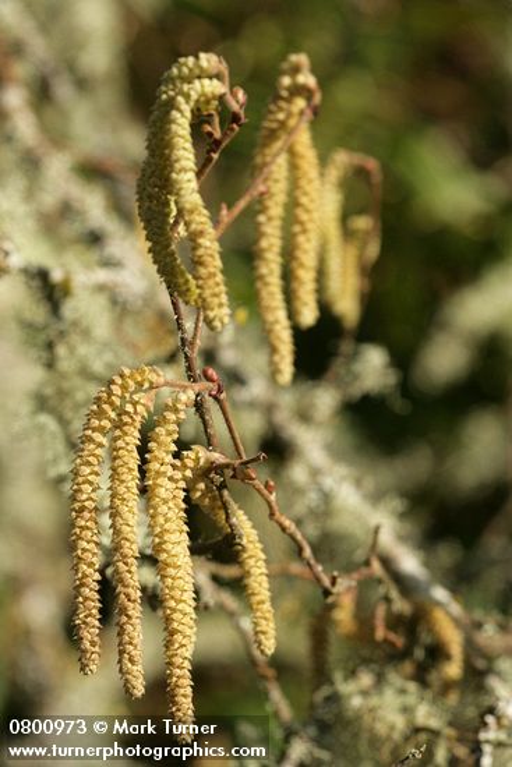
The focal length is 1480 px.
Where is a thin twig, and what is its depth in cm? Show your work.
Location: (250, 646)
Opposite edges: (202, 568), (292, 723)
Size in pixels = sqrt((292 - 202)^2 + (723 - 568)^2) = 179 px
Actual size ≈ 3.9 cm
Distance from the camera = focal length * actual size / size in pixels = 1480 * 3.9 / 179 = 32.2 cm
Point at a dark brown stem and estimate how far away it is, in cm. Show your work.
Location: (193, 374)
Opposite edges: (172, 293), (214, 449)
Size in pixels = sqrt((214 - 172)^2 + (449 - 293)^2) = 162 px
Actual size ≈ 2.7 cm
Distance from the camera = focal length * actual size / size in pixels = 1480 * 2.7 / 162 = 24.7 cm
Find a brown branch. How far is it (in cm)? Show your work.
Location: (261, 176)
Opposite edges: (216, 234), (314, 105)
Size in pixels = sqrt((314 - 216)^2 + (234 - 105)^2) = 162 px
Actual size ≈ 2.9 cm
Distance from the camera = focal length * actual size / size in pixels = 1480 * 2.9 / 162 = 26.5 cm
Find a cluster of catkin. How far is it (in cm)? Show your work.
Location: (163, 529)
Opposite edges: (127, 370), (180, 721)
Size in pixels = sqrt((180 - 127)^2 + (721 - 370)^2) = 355 px
Actual size ≈ 5.7 cm
Distance from the camera = focal length * actual size / size in pixels = 1480 * 5.7 / 355 = 23.8 cm
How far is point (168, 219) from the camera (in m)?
0.236
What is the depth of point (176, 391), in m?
0.245
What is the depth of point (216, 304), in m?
0.236
